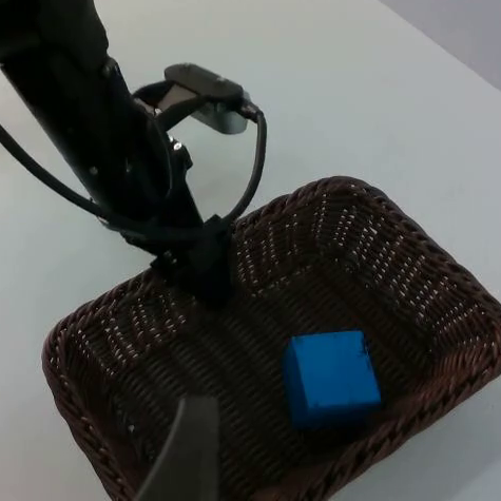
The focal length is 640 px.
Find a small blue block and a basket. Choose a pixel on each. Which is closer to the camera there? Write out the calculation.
Small blue block: at (329, 374), depth ≈ 42.9 cm
Basket: at (329, 257), depth ≈ 54.6 cm
Comparison: 42.9 < 54.6
Closer: small blue block
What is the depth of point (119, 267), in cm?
55.1
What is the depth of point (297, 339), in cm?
44.1
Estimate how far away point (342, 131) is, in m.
0.643
